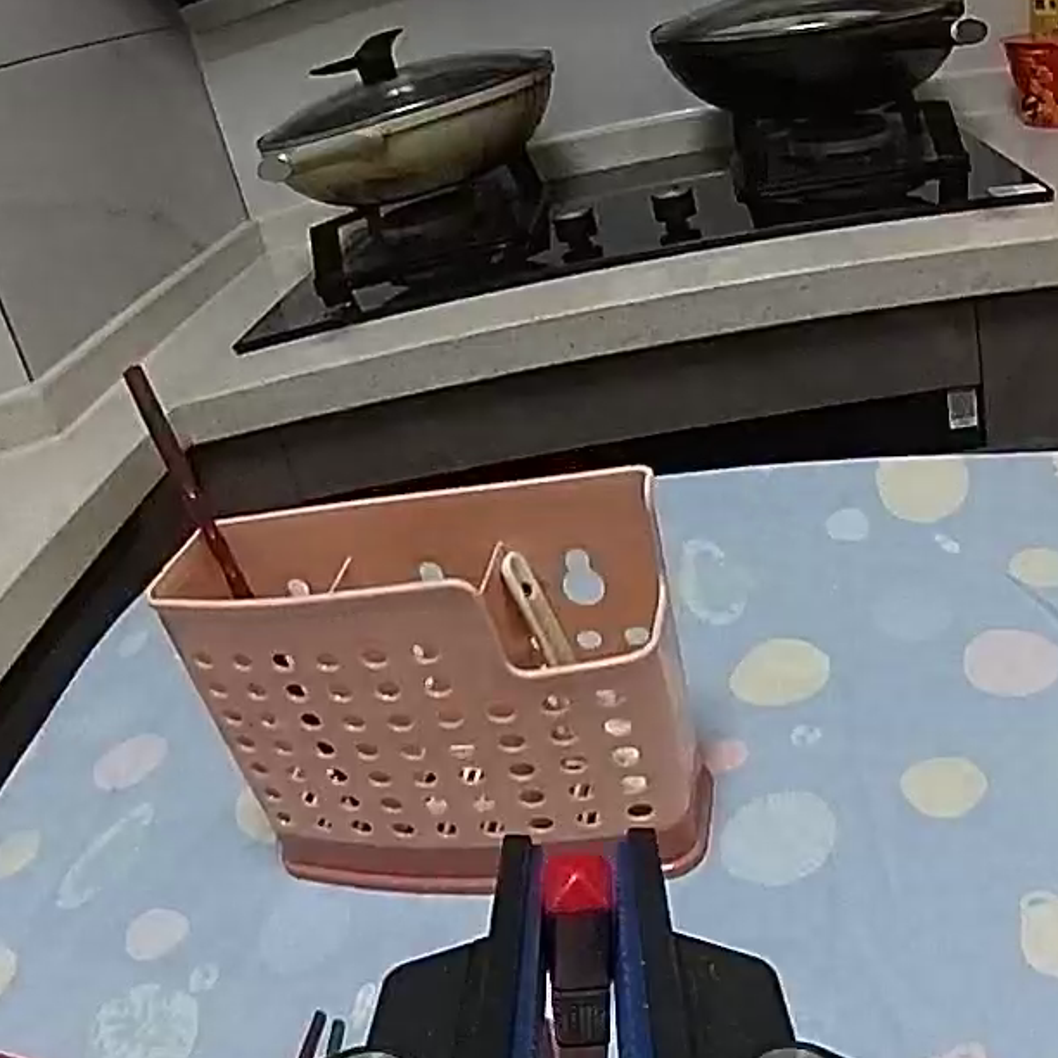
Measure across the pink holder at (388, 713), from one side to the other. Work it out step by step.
Real size ≈ 15.9 cm
Opposite edges: (406, 494), (454, 890)
Apparent size = √((454 − 406)² + (890 − 494)²) = 399 px
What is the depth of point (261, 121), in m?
1.292
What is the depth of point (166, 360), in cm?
102.4
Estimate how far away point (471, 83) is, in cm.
95.2
